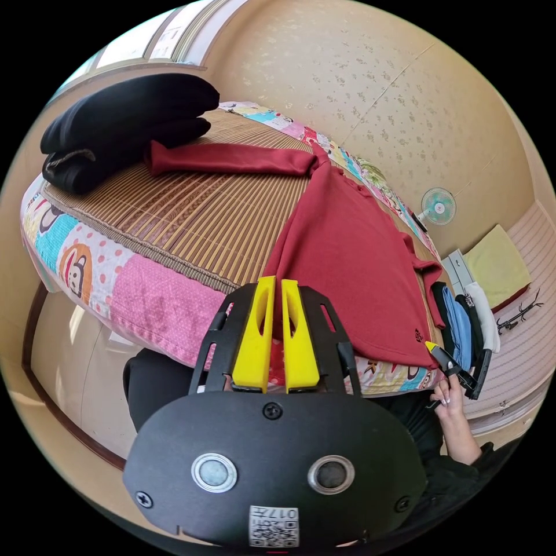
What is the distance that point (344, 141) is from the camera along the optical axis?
3.956ft

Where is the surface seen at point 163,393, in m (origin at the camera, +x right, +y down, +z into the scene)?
(-0.164, 0.153, 0.160)

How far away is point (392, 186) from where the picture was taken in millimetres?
1420

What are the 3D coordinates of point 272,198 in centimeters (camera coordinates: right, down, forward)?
(-1.8, -17.5, 31.3)

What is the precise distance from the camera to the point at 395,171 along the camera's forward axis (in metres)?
1.274

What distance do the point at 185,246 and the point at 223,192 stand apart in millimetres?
140

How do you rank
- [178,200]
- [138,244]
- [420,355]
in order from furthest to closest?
[420,355] → [178,200] → [138,244]

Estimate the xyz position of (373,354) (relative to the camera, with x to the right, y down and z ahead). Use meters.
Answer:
(0.144, 0.112, 0.219)

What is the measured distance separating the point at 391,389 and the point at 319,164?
0.637m

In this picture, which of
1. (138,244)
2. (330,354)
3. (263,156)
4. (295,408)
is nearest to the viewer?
(295,408)

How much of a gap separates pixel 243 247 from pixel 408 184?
2.154 metres

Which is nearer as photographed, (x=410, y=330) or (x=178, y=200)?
(x=178, y=200)

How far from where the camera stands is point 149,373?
0.544 ft

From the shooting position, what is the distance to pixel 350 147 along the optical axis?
1.241 m

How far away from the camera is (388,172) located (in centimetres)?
131.4

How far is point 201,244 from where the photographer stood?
0.196 m

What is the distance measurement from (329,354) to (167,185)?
326mm

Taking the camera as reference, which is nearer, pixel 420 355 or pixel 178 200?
pixel 178 200

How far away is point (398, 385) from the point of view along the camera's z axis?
0.266 metres

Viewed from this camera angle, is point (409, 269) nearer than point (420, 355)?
No

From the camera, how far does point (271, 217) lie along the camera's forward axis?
0.280m

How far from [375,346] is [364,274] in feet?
0.478

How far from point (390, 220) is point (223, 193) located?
28.91 inches
